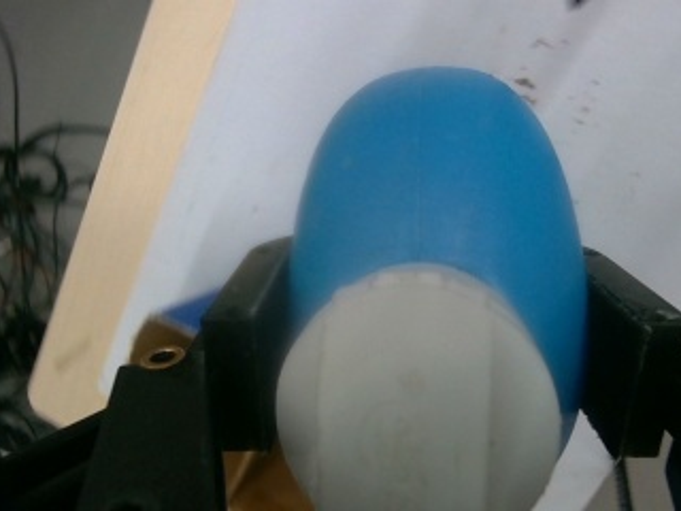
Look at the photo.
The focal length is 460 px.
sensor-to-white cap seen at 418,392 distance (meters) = 0.06
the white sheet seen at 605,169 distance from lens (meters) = 0.37
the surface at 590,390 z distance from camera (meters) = 0.08
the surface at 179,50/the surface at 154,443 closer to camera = surface at 154,443
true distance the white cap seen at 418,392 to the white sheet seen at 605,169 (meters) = 0.39
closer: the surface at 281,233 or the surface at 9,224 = surface at 281,233
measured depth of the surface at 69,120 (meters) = 1.24
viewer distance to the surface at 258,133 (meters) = 0.44
